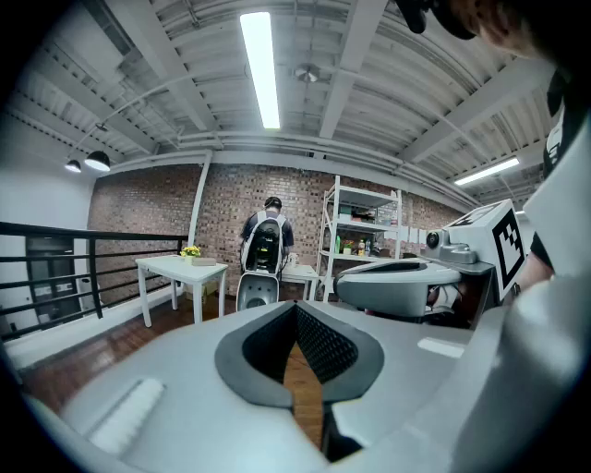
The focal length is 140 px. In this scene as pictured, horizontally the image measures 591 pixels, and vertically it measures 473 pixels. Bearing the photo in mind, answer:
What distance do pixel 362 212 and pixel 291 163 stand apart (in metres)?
1.485

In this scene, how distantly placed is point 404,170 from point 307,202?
1.885 metres

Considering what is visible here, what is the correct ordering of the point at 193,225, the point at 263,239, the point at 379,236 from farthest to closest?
the point at 379,236 → the point at 193,225 → the point at 263,239

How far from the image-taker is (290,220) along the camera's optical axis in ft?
7.357

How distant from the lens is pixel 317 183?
2294 mm

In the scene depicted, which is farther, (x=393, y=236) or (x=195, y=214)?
(x=393, y=236)

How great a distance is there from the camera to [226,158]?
7.309 feet

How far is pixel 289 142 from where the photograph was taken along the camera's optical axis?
192.2cm

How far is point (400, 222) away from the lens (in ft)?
5.524

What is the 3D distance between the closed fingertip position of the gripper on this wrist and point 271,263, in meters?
1.079

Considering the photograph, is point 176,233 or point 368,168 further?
point 368,168

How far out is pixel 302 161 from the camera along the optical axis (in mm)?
2288

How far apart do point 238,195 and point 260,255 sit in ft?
4.947

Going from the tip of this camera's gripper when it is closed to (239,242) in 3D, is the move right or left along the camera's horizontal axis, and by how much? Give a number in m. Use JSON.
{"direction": "left", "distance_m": 0.916}

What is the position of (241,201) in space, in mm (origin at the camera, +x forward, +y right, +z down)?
(2217, -899, -541)

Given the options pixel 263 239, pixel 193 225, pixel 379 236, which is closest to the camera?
pixel 263 239

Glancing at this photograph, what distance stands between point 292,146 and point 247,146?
864 mm

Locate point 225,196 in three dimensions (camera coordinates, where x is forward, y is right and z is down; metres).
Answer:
(2.209, -1.191, -0.650)

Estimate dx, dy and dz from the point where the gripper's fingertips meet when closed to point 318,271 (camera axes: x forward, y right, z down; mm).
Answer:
(2055, 352, 535)

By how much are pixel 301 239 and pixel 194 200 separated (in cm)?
204.4

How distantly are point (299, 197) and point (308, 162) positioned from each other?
0.677m

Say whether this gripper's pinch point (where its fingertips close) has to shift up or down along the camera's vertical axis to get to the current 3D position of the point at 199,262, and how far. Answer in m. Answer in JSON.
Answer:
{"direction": "down", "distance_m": 0.238}

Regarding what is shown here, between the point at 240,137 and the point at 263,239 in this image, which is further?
the point at 240,137

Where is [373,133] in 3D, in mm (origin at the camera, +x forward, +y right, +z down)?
(1863, 1306, -1688)

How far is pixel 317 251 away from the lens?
7.358 ft

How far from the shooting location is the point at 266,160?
225.7cm

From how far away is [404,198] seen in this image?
242.4 centimetres
